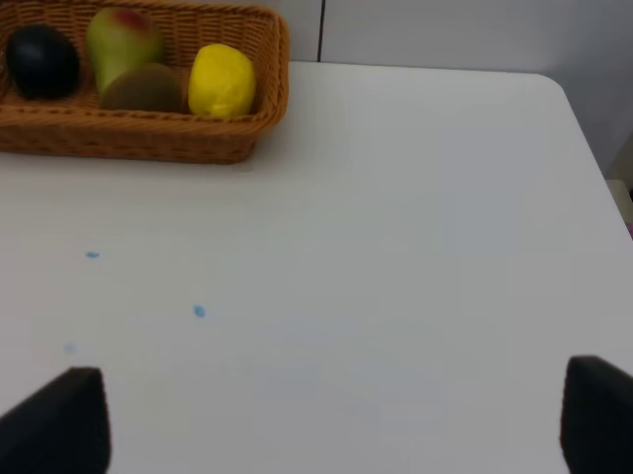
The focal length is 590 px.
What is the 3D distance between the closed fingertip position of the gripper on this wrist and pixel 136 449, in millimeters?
293

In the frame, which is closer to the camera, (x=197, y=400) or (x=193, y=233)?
(x=197, y=400)

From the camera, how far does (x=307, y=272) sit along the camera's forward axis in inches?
18.63

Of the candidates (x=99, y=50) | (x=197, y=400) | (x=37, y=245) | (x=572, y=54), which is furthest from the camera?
(x=572, y=54)

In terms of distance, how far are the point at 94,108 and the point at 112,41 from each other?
0.065 m

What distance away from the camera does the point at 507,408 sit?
408mm

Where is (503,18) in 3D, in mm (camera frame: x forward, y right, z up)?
(634, 199, 235)

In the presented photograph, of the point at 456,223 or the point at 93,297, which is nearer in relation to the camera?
the point at 93,297

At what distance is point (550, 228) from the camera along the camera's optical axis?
526mm

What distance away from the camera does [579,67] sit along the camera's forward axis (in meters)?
0.681

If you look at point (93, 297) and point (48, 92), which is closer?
point (93, 297)

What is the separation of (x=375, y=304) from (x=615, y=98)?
1.505 ft

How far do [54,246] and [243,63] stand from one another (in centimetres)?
22.5

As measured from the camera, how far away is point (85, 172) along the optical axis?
530 mm

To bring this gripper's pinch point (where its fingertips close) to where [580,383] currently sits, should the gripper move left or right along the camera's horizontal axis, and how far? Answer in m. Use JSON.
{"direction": "right", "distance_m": 0.044}

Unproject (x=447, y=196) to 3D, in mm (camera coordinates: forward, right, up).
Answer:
(545, 121, 41)

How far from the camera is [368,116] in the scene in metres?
0.617

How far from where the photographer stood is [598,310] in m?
0.469

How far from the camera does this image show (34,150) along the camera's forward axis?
1.725 feet

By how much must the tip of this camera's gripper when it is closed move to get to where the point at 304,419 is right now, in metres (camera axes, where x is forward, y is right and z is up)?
(0.272, -0.011, -0.086)

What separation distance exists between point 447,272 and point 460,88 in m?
0.270

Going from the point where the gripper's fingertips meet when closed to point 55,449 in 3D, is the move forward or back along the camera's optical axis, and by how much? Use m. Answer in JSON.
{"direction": "back", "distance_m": 0.021}

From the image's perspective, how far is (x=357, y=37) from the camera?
2.127ft

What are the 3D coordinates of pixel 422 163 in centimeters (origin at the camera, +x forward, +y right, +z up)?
(57.3, 10.4, 7.5)

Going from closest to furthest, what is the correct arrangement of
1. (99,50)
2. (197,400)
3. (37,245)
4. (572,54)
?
(197,400)
(37,245)
(99,50)
(572,54)

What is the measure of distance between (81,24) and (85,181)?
18.2 centimetres

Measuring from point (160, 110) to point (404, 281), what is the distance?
257 millimetres
